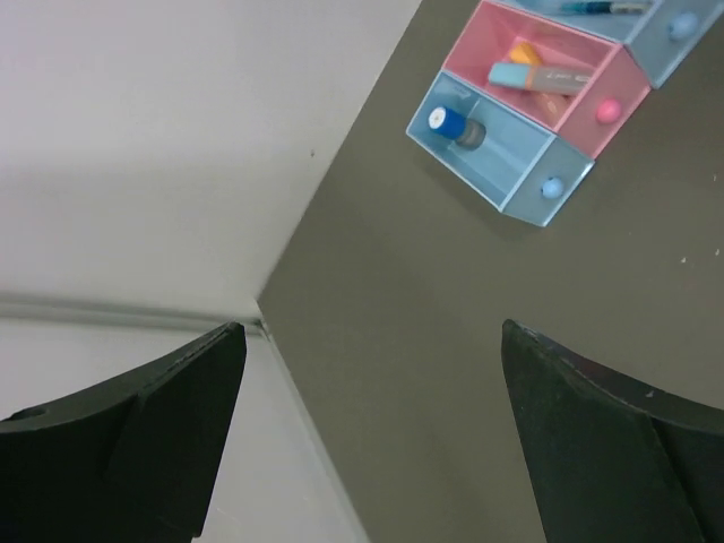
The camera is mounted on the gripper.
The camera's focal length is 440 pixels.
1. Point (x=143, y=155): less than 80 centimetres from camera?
Yes
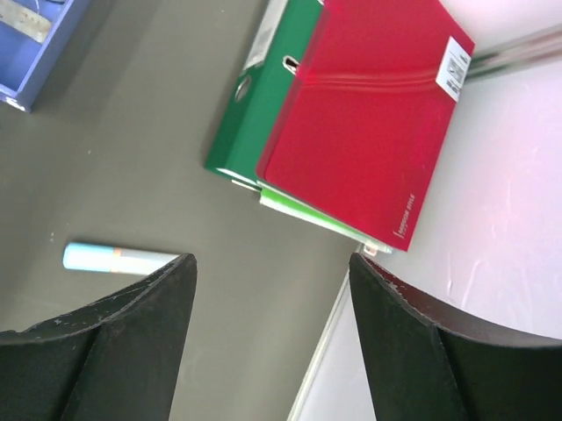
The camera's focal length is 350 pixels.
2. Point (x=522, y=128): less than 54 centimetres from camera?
Yes
